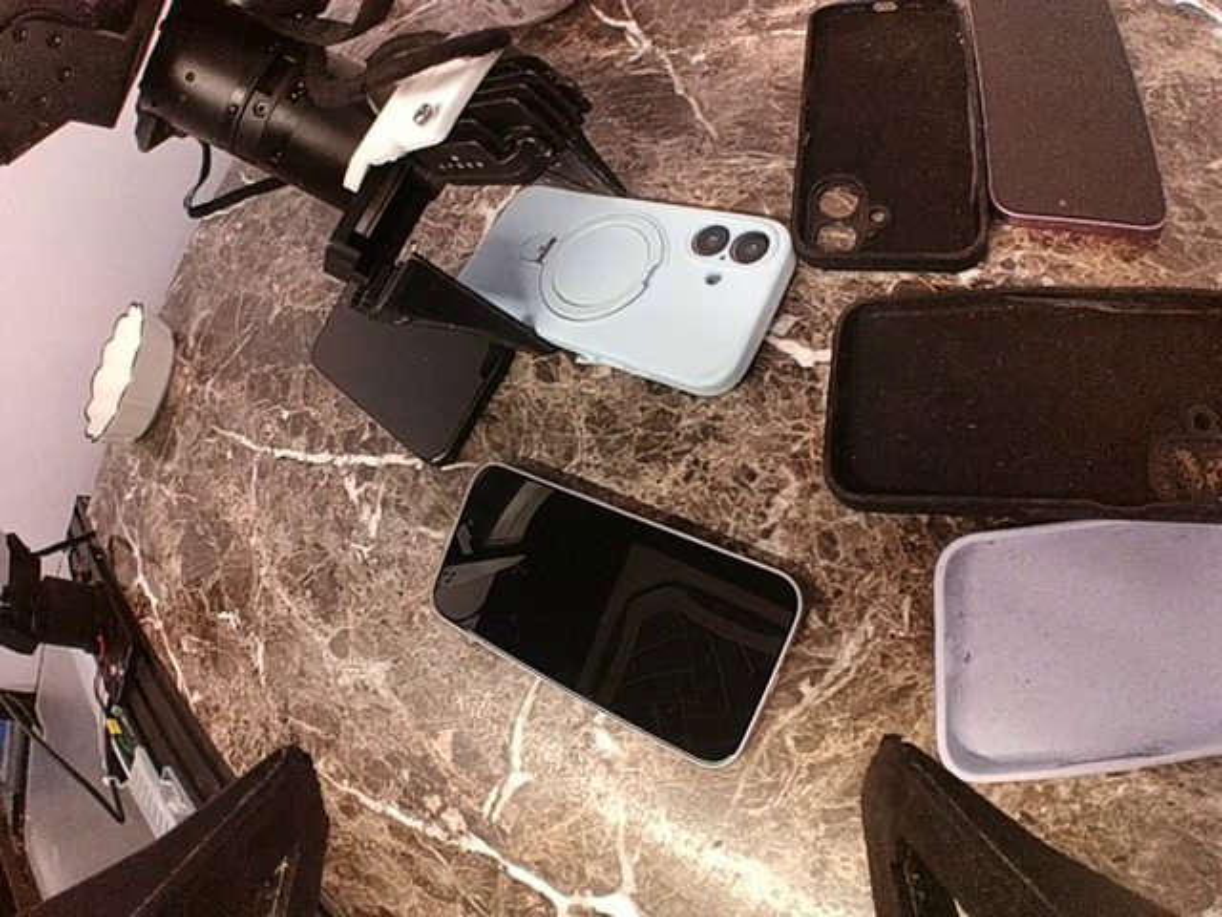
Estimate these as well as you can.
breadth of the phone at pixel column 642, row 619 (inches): 2.7
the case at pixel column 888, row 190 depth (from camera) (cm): 21.9
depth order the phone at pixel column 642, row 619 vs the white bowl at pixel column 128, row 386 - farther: white bowl
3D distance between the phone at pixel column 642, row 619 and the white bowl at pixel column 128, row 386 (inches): 19.6
